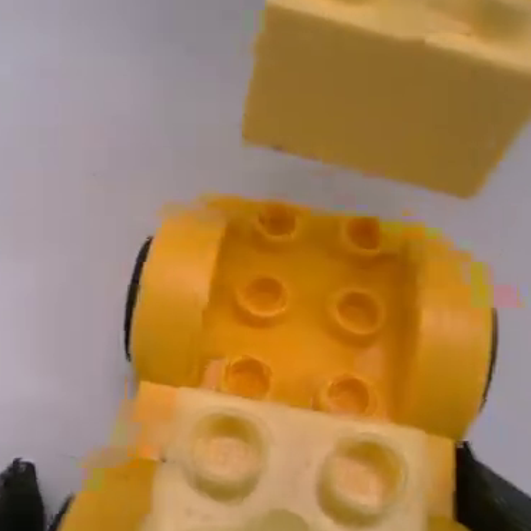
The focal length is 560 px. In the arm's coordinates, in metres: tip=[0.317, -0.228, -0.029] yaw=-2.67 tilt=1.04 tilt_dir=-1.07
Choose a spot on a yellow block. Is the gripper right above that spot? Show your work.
Yellow block: at (405, 62)
Where the gripper would land: (234, 493)
Gap right in the image ≈ 0.022 m
Gap up in the image ≈ 0.032 m
Image right, in the arm's axes = (cos(yaw), sin(yaw)) = (cos(-2.67), sin(-2.67)) = (-0.891, -0.454)
Image up, in the arm's axes = (-sin(yaw), cos(yaw)) = (0.454, -0.891)
Move = gap right · image right + gap up · image up = 0.022 · (-0.891, -0.454) + 0.032 · (0.454, -0.891) = (-0.005, -0.039) m
Goal = tip + move = (0.317, -0.228) + (-0.005, -0.039) = (0.312, -0.267) m
Distance to move = √((-0.005)² + (-0.039)²) = 0.039 m
Lined up (within 0.02 m)? 0.039 ≥ 0.02, so no
